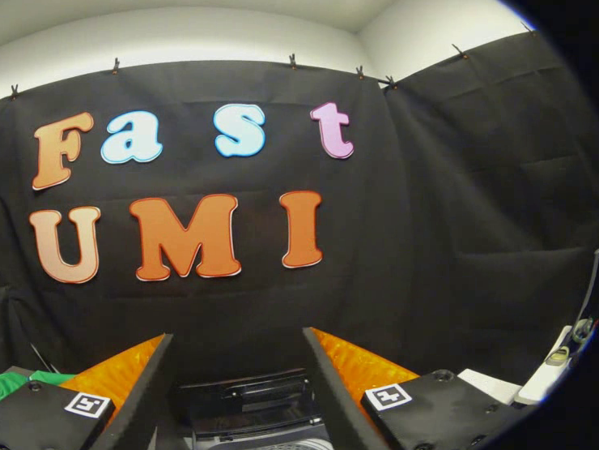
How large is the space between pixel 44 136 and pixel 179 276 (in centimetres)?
89.2

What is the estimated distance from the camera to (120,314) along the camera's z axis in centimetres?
76.0

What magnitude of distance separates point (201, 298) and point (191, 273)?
0.368ft

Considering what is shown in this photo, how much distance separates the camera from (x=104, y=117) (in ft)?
2.488

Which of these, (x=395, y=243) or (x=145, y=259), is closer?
(x=145, y=259)

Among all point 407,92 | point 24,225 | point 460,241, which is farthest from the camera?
point 407,92

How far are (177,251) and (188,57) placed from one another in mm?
1083

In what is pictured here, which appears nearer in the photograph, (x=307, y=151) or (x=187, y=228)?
(x=187, y=228)

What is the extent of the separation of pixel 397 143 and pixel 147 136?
1158 millimetres

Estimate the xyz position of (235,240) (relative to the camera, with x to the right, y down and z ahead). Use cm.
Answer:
(-22.5, 6.3, 92.3)

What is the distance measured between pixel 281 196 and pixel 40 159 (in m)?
1.008

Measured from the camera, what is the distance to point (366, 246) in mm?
1110

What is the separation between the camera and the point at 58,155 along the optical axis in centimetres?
67.1

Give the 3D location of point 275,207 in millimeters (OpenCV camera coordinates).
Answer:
(-87, -76, 981)

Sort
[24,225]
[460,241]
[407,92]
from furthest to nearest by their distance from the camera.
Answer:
[407,92], [460,241], [24,225]

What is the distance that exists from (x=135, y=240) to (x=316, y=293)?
2.380ft

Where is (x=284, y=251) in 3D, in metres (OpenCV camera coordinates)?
(-0.054, 0.114, 0.984)

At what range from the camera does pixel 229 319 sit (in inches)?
35.41

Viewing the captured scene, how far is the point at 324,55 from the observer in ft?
4.285

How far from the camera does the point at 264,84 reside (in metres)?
1.024

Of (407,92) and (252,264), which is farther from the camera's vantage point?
(407,92)

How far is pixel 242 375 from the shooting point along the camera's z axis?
91.1cm

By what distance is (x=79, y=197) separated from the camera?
28.02 inches
